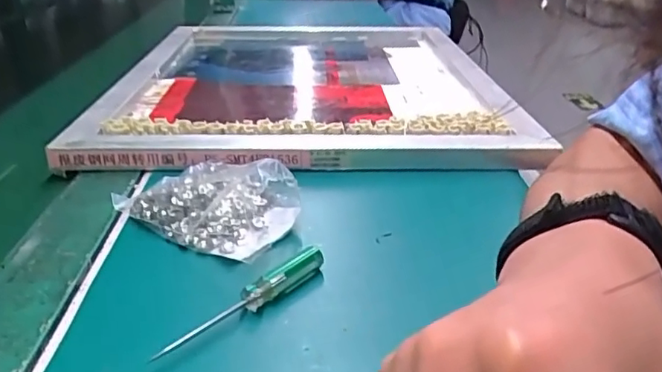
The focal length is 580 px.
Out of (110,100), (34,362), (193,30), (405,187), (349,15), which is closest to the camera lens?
(34,362)

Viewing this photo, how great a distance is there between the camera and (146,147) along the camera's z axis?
1.501 ft

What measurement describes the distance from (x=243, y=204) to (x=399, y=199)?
14.3cm

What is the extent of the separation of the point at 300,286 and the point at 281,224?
66 millimetres

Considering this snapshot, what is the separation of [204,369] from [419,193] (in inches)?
10.26

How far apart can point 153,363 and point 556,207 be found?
0.193 meters

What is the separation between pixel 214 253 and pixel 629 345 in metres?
0.256

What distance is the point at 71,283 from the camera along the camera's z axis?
12.93 inches

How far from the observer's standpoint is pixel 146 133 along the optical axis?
18.95 inches

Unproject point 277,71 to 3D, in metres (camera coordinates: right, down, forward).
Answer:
(-0.068, -0.144, 0.727)

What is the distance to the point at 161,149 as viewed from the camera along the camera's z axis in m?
0.456

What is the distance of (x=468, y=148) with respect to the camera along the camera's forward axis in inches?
18.59

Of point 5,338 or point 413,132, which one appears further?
point 413,132

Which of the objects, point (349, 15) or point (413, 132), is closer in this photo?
point (413, 132)

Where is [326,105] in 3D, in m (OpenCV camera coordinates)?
(-0.004, -0.084, 0.606)

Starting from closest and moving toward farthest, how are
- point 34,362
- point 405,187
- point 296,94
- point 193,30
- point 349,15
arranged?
point 34,362 < point 405,187 < point 296,94 < point 193,30 < point 349,15

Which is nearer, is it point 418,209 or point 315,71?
point 418,209

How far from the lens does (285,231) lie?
0.380m

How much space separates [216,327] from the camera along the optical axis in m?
0.290

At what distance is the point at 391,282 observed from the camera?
0.495m

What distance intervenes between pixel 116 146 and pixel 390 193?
22.3cm

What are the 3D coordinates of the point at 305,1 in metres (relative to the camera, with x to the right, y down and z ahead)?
(-0.054, -0.391, 1.228)

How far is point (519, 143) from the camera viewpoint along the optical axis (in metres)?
0.481
